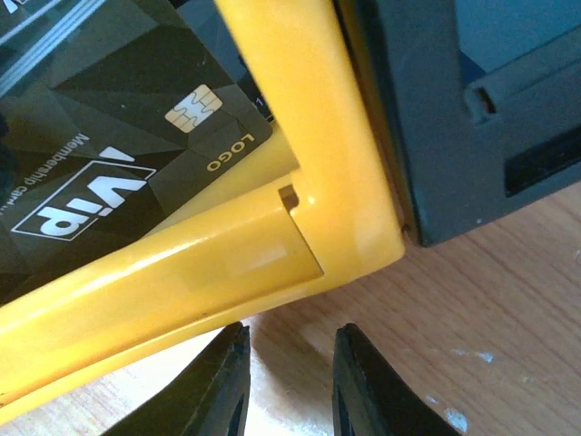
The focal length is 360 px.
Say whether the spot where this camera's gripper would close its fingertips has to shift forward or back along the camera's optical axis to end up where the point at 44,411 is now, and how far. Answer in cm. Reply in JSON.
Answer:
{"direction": "forward", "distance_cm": 2.1}

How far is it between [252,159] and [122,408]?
8.9 centimetres

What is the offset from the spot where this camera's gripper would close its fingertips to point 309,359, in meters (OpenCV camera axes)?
(0.004, 0.008, 0.004)

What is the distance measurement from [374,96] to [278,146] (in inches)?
2.20

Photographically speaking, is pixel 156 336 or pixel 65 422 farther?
pixel 65 422

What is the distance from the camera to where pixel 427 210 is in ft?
0.18

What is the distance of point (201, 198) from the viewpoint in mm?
97

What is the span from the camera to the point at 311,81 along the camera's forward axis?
0.04 meters

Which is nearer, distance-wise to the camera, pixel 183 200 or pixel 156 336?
pixel 156 336

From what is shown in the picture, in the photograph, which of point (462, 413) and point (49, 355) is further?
point (462, 413)

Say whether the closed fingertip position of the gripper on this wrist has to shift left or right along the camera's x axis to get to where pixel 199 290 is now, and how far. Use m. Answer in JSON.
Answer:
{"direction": "left", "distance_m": 0.018}

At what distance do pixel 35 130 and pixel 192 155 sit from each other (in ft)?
0.11

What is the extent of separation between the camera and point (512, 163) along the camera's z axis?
0.05 meters

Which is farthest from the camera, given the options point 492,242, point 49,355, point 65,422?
point 65,422

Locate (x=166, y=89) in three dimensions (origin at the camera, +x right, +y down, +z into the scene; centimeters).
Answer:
(-2.4, -2.4, 6.8)

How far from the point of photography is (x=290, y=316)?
3.97 inches

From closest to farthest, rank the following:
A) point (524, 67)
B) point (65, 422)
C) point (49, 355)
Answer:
1. point (524, 67)
2. point (49, 355)
3. point (65, 422)

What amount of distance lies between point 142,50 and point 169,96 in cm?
1.2

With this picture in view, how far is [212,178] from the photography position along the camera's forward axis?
9.7 cm

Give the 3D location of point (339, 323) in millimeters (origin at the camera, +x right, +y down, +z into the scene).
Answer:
(14, 30, 98)

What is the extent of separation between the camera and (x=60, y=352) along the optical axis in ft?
0.23

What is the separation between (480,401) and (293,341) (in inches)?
1.99

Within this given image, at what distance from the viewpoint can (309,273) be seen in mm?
62

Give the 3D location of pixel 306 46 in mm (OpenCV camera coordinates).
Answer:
(2, -17, 36)

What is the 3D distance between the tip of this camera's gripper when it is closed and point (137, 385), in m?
0.06

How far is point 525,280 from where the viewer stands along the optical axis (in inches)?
3.49
